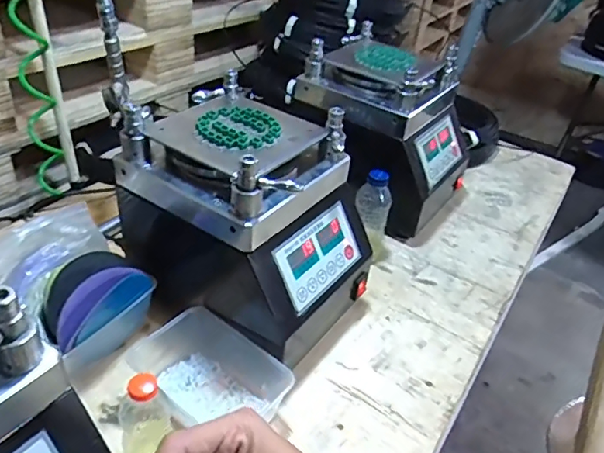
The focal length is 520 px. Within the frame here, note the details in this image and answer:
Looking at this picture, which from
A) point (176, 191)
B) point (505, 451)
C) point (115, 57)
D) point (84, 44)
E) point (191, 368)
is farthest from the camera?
point (505, 451)

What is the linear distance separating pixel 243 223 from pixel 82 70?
28.35 inches

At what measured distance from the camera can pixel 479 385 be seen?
166.2cm

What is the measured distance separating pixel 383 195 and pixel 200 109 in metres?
0.32

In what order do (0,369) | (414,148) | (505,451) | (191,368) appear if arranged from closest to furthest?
(0,369) → (191,368) → (414,148) → (505,451)

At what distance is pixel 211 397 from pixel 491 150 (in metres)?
0.90

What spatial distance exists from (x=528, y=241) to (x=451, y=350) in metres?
0.37

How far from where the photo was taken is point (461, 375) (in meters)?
0.72

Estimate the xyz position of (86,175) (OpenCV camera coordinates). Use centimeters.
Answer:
(-44.6, -10.5, 106.9)

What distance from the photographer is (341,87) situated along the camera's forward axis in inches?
36.29

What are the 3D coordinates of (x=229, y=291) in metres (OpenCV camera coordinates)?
(-0.098, 0.088, 0.704)

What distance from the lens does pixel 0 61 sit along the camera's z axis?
0.88 metres

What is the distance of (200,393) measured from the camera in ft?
2.11

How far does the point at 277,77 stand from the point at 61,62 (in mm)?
479

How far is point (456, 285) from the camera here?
0.88 meters

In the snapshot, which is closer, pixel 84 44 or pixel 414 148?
pixel 414 148

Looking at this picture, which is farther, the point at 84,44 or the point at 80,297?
the point at 84,44

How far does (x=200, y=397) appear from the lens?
63.9 cm

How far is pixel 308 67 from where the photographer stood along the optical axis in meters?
0.92

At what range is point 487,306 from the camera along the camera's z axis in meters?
0.83

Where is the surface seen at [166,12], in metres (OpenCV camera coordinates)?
(-0.299, -0.473, 1.139)

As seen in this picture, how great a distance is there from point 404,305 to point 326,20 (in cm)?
69.2

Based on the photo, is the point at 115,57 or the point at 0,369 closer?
the point at 0,369
